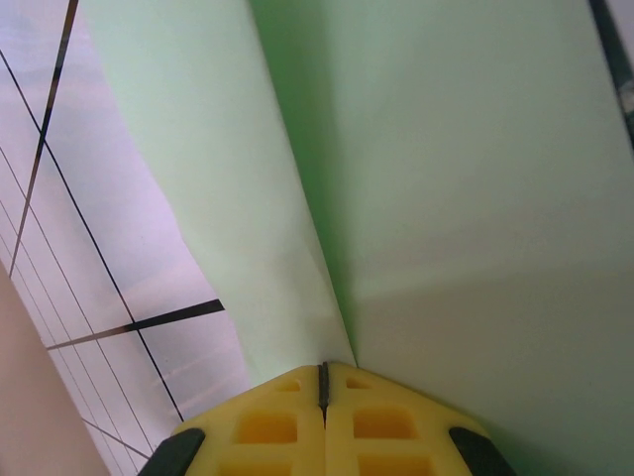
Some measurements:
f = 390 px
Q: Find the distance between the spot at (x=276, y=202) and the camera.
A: 8.4cm from the camera.
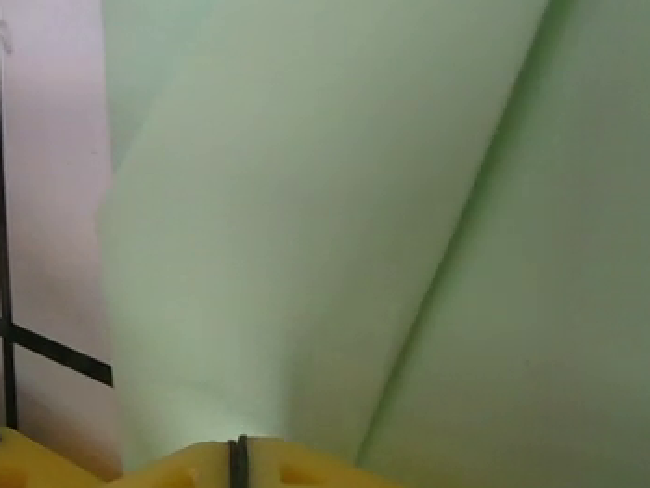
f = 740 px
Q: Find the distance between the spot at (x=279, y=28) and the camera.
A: 9.1cm from the camera.
